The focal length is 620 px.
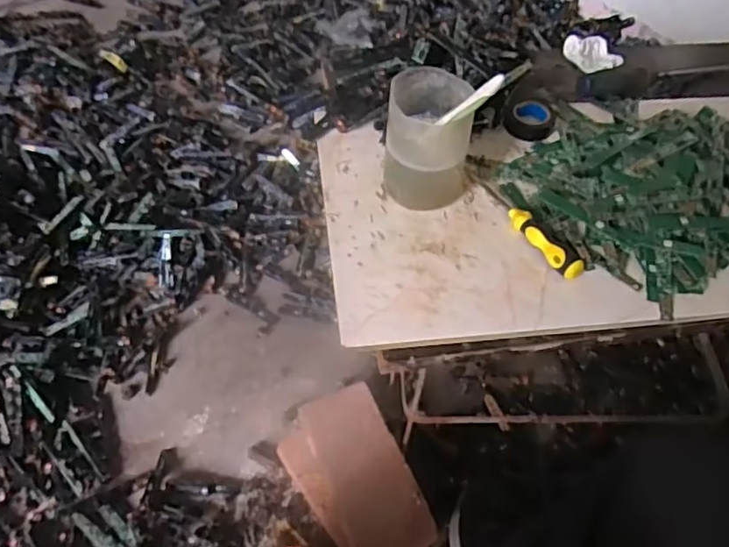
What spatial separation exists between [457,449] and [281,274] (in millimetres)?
400

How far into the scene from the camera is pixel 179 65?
1.322 metres

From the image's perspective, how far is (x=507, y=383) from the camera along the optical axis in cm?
93.7

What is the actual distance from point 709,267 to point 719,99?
0.268 metres

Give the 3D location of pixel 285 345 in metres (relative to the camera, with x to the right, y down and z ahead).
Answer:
(-0.123, 0.113, 0.974)

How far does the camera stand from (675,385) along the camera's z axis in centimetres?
90.4

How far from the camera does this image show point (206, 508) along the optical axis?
80.8cm

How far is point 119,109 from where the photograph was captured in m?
1.240

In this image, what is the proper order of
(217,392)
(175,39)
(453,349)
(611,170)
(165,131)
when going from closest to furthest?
(453,349), (611,170), (217,392), (165,131), (175,39)

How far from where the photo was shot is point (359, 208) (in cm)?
56.2

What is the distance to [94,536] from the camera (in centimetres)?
76.1

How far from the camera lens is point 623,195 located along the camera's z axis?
21.97 inches

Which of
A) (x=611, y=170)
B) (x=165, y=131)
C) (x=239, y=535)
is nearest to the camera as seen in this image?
(x=611, y=170)

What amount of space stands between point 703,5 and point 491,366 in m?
0.875

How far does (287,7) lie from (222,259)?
0.742 m

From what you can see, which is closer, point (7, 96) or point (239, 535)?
point (239, 535)

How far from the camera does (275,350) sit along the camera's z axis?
3.181 feet

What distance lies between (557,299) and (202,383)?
590mm

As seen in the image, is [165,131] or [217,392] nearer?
[217,392]

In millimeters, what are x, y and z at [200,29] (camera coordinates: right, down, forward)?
(-363, -540, 1395)

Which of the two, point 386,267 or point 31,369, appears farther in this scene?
point 31,369

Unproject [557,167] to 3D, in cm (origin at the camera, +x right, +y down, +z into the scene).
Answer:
(18.8, -10.2, 59.6)

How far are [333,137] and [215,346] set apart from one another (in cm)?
47.1
